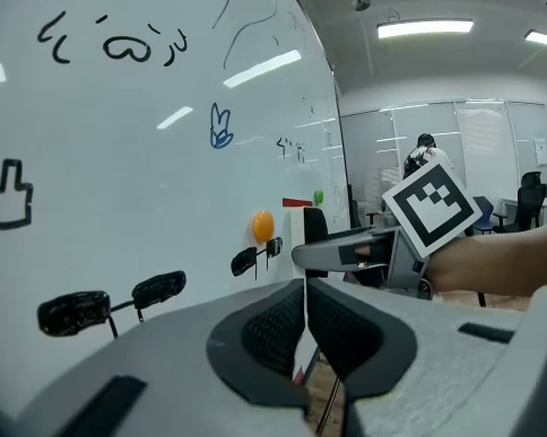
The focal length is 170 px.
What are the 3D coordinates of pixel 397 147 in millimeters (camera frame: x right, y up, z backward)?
(1888, 1075, -2057)

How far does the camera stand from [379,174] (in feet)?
7.368

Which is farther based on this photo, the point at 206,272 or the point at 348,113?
the point at 348,113

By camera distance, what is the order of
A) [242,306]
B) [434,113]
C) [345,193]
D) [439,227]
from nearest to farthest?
1. [242,306]
2. [439,227]
3. [345,193]
4. [434,113]

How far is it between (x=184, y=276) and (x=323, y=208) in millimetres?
310

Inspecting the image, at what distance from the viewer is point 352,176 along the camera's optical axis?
2.431m

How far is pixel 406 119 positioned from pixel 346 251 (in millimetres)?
3064

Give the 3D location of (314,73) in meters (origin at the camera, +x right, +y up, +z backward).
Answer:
(0.098, 0.385, -0.351)

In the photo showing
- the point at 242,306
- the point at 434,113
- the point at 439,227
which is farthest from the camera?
the point at 434,113

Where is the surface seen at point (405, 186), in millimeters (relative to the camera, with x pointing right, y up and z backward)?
(109, 24, -115)

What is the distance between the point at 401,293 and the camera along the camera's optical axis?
0.439 feet

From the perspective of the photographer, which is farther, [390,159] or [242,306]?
[390,159]

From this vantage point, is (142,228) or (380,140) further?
(380,140)

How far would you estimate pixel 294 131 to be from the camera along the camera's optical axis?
239 mm

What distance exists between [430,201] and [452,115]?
132.34 inches

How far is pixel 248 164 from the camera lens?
0.502 ft

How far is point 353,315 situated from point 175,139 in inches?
5.29

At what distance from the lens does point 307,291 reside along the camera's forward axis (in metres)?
0.106

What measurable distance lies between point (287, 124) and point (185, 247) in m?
0.204

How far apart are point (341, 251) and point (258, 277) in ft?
0.280

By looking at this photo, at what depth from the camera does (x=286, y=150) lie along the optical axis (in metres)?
0.217

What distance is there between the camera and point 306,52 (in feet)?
0.998

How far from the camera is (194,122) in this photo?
0.104 meters
